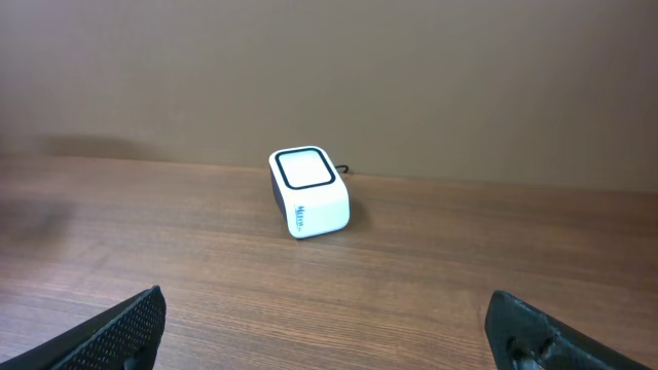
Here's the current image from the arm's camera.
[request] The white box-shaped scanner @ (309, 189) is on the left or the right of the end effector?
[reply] left
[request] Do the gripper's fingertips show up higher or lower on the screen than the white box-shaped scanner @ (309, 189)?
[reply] lower
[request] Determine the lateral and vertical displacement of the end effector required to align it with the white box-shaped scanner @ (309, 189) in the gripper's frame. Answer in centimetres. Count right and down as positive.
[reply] (-2.3, 12.0)
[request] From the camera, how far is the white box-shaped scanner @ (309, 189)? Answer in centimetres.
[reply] 44.5
